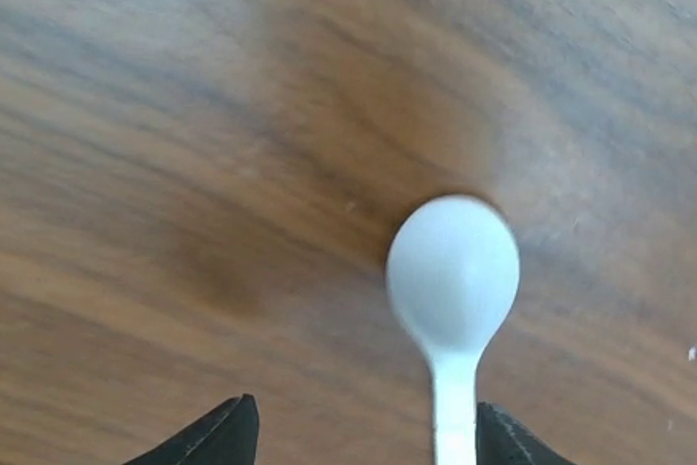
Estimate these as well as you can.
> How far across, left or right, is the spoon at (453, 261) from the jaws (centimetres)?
right by 2 centimetres
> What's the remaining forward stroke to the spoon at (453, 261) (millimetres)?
about 34 millimetres
